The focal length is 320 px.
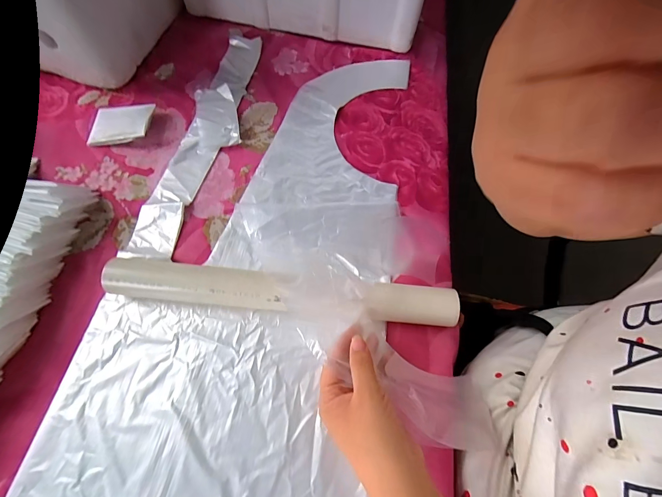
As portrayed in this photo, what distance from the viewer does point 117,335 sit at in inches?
12.82

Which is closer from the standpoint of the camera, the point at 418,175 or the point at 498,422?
the point at 498,422

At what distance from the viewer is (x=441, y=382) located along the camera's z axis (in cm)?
30.3

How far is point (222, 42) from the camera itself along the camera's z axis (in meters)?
0.522

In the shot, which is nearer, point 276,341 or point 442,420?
point 442,420

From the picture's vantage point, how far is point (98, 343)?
0.321 metres

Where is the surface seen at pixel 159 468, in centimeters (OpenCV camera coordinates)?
(-15.1, 19.4, 28.1)

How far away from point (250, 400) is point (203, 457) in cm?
5.9

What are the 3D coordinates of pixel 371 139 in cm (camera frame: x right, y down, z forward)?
(5.9, -15.8, 46.2)

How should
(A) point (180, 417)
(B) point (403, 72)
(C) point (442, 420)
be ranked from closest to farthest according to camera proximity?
(C) point (442, 420) < (A) point (180, 417) < (B) point (403, 72)

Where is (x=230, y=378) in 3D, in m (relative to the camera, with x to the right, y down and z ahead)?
(-0.100, 0.129, 0.316)

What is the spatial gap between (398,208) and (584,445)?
0.930ft

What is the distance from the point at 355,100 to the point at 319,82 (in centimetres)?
6.3

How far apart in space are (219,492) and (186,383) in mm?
98

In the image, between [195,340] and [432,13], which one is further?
[432,13]

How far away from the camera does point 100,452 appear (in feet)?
0.931

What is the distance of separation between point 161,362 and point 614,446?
353mm

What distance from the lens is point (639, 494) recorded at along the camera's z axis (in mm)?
152

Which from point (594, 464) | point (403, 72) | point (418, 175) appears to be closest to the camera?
point (594, 464)

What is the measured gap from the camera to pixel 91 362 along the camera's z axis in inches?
12.35

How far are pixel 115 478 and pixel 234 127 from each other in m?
0.407

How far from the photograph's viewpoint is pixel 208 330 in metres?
0.335

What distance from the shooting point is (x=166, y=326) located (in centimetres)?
33.3
